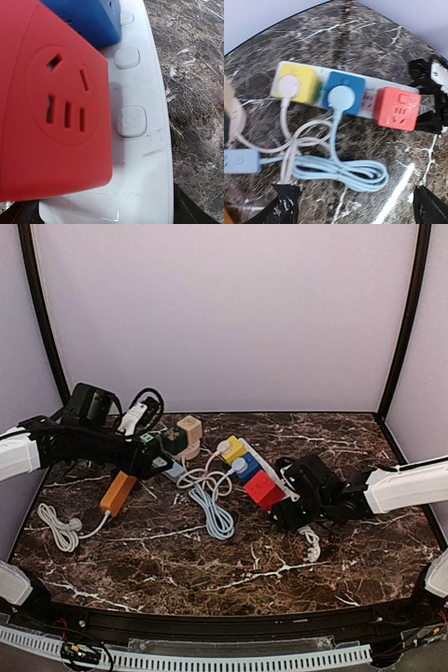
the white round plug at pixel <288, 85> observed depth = 229 millimeters
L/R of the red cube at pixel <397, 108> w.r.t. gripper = Right
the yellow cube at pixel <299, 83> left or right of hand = Left
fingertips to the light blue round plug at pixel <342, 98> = 155 millimeters
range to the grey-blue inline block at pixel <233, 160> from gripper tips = 264 millimeters
